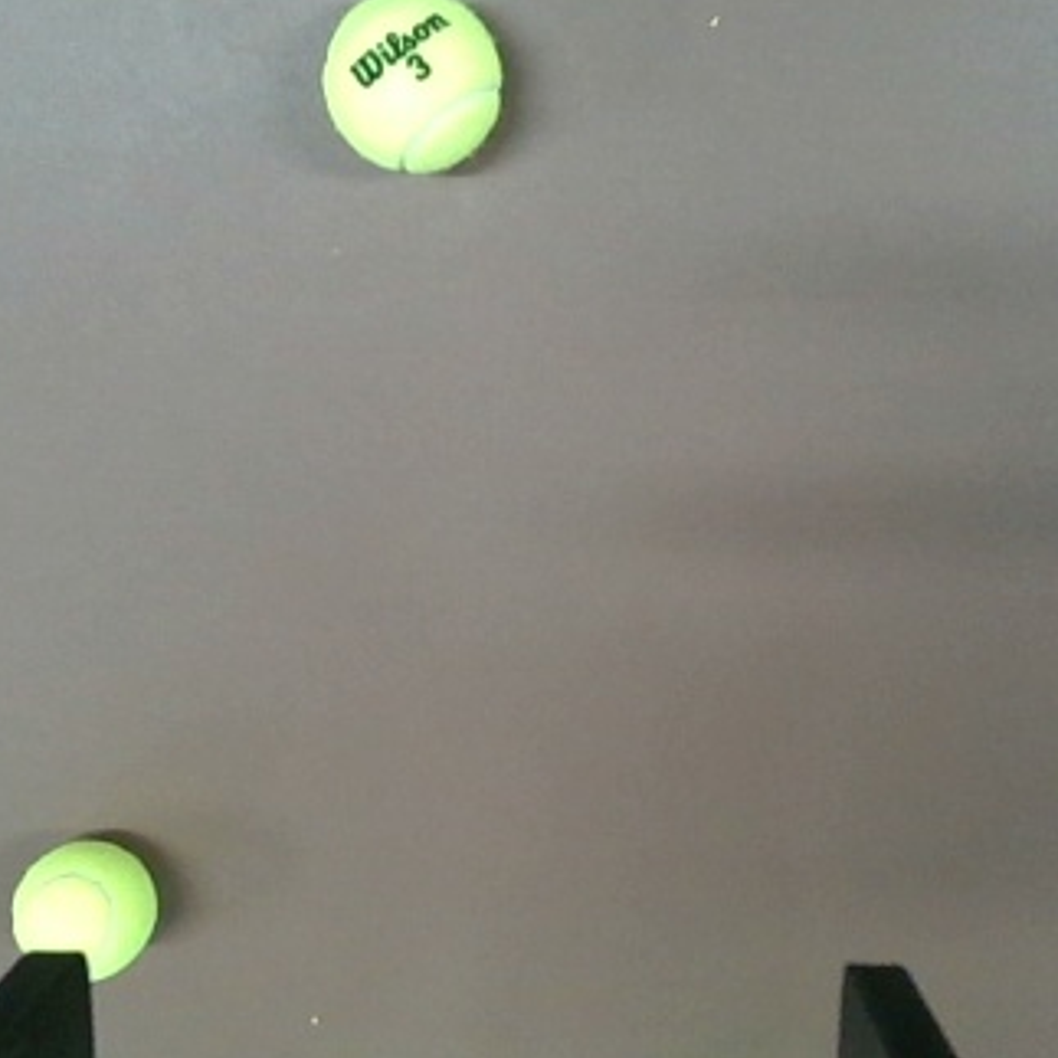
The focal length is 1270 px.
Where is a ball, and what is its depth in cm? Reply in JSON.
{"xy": [411, 80], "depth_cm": 47.4}
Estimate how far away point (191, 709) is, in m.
0.63
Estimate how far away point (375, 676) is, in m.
0.62
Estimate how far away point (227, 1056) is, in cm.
69.8
